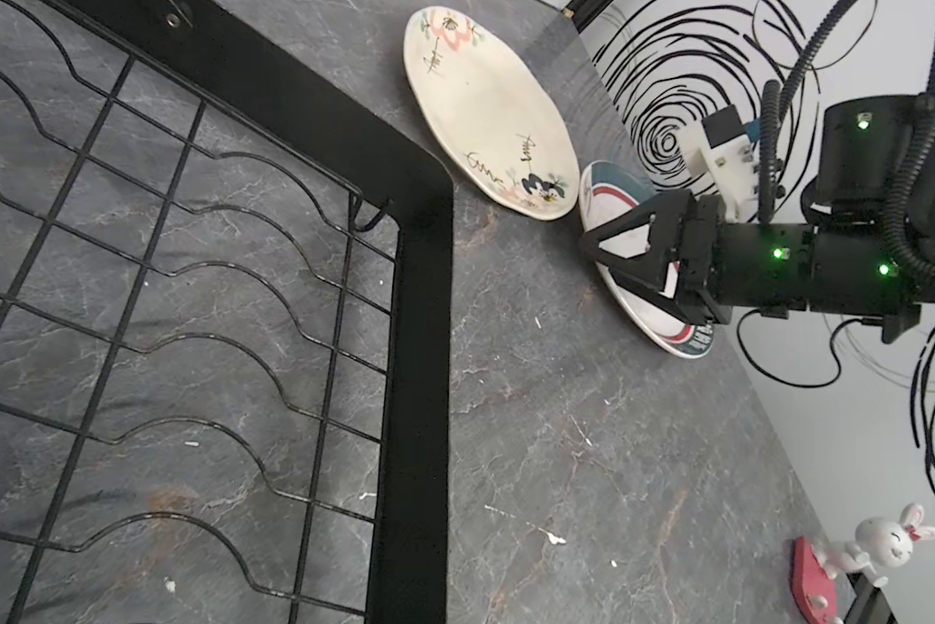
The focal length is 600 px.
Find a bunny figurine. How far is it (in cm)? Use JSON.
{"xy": [879, 547], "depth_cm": 50.7}
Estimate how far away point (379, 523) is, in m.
0.257
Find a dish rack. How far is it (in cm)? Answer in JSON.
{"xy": [17, 266], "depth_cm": 23.3}
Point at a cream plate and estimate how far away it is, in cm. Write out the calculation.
Pixel: (490, 111)
Edges: (415, 15), (564, 214)
Span in pixels = √((564 - 415)² + (214 - 15)²) = 249 px
Actual span ≈ 19.6 cm
Depth = focal length · actual span / span in pixels = 600 · 19.6 / 249 = 47.2 cm
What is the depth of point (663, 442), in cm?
49.1
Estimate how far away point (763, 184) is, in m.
0.418
